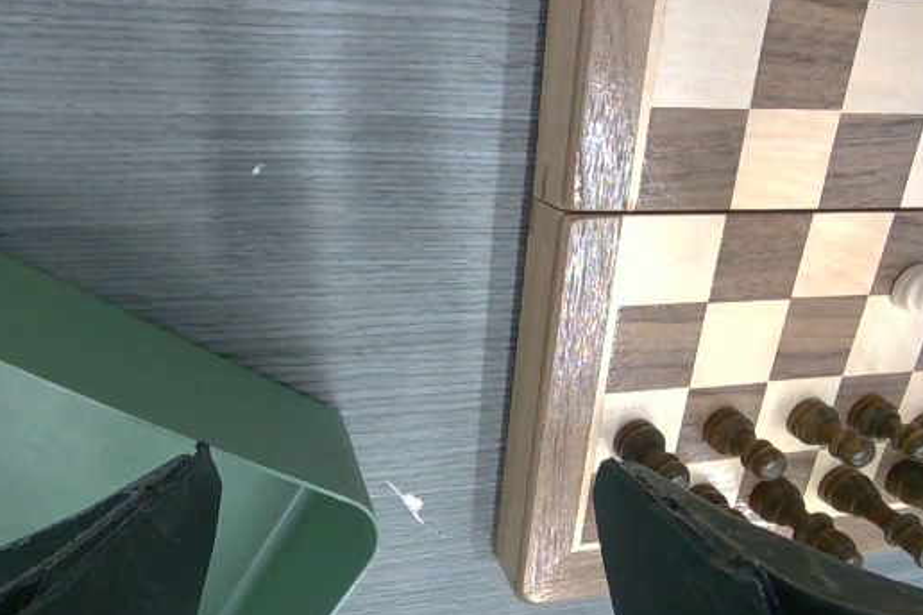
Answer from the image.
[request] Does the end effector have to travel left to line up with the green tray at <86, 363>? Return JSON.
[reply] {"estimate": true}
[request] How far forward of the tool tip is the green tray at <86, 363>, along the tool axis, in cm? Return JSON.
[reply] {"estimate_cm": 2.7}
